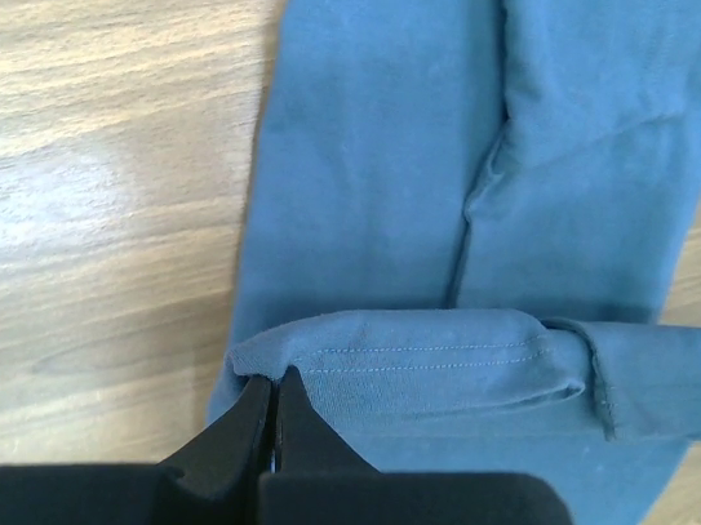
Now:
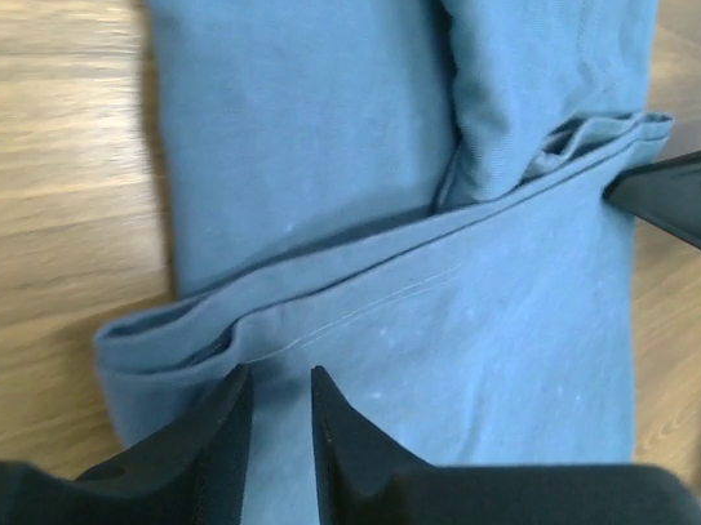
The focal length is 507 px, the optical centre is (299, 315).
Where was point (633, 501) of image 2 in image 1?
on the gripper
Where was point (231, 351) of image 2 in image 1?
moved
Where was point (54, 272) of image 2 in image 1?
[137, 356]
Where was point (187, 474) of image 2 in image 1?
on the gripper
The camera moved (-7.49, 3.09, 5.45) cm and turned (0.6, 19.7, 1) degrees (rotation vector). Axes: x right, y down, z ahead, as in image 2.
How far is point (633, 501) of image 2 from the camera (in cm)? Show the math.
Match in image 1: it moves with the camera, so can't triangulate
Depth ≈ 3.2 cm
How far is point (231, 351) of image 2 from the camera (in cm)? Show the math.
Match in image 1: it moved, so can't triangulate
Depth ≈ 14.0 cm
